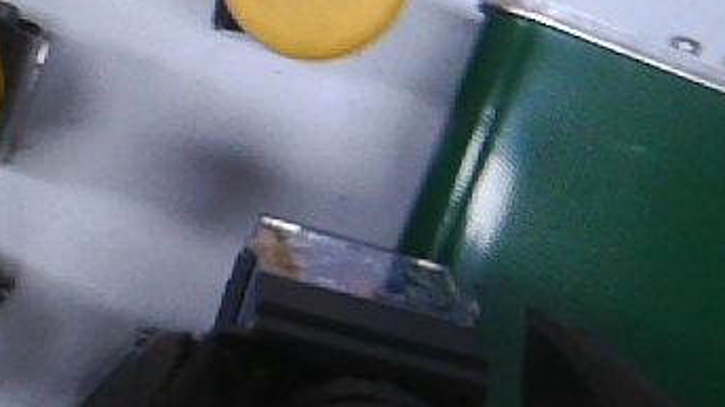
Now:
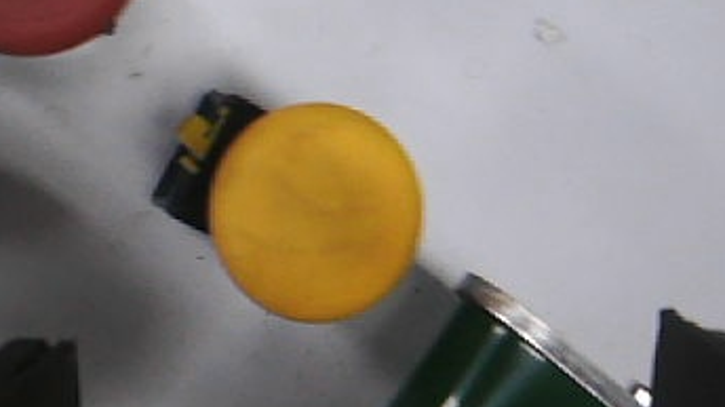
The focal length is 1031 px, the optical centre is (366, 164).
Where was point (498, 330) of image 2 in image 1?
[519, 23]
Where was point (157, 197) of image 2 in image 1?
[217, 23]
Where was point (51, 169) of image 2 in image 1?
[130, 32]
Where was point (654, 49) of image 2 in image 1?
out of view
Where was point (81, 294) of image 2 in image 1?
[189, 129]
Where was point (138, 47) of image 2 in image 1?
out of view
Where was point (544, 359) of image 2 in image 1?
[568, 38]
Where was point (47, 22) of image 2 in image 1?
out of view
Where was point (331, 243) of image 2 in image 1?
out of view
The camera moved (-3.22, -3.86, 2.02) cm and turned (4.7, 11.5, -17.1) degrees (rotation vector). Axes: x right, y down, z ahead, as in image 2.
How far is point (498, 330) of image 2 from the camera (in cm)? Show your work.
In image 1: (519, 23)
Lens distortion: small
With the camera's turn undone = (519, 23) rotated by (-4.7, -11.5, 17.1) degrees = (335, 128)
Disparity in y = 128 - 330 = -202 px
Pixels from centre = 128 - 164 = -36 px
Depth = (focal length * move down - pixels from centre * move ahead) / disparity = (1031 * (-3.86) - (-36) * 2.02) / (-202) = (-3979.66 - (-72.72)) / (-202) = -3906.94 / (-202) = 19.3 cm
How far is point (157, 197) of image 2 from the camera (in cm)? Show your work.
In image 1: (217, 23)
Lens distortion: small
With the camera's turn undone = (217, 23) rotated by (-4.7, -11.5, 17.1) degrees = (40, 33)
Disparity in y = 33 - 197 = -164 px
Pixels from centre = 33 - 164 = -131 px
Depth = (focal length * move down - pixels from centre * move ahead) / disparity = (1031 * (-3.86) - (-131) * 2.02) / (-164) = (-3979.66 - (-264.62)) / (-164) = -3715.04 / (-164) = 22.7 cm
